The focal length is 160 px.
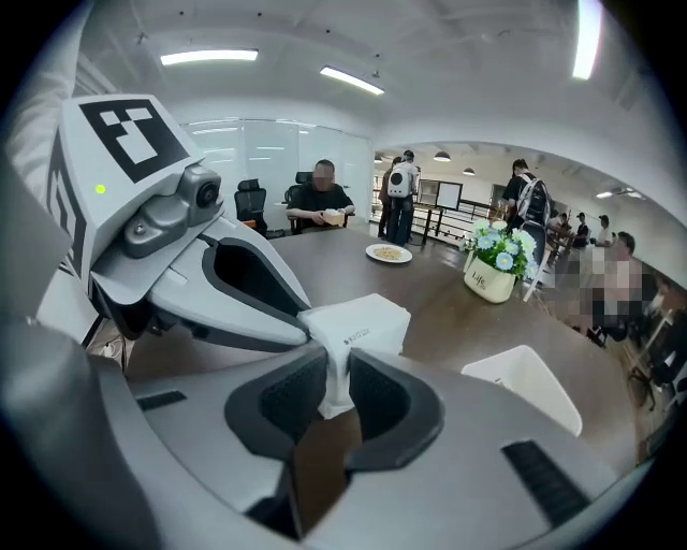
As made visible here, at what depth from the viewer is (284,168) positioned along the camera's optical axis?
2.864 m

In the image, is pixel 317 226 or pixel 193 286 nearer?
pixel 193 286

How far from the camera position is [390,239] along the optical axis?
279.1 cm

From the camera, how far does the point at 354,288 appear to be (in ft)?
1.207

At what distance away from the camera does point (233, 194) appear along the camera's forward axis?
2.534 m

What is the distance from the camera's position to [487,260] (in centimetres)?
30.4

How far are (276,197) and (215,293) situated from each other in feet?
11.581

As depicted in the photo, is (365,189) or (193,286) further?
(365,189)

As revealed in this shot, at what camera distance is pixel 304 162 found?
9.960ft

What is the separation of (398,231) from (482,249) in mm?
2522

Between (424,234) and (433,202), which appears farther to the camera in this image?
(424,234)

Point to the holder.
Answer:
(527,392)

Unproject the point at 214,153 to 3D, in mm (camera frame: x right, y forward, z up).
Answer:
(-2255, 2030, 2106)

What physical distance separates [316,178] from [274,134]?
238.0cm

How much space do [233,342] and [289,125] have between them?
3.988 metres

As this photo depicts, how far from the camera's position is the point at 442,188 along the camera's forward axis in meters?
2.305

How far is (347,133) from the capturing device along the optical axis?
10.664 feet

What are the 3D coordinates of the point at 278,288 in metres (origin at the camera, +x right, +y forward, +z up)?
(-0.056, 0.138, -0.014)
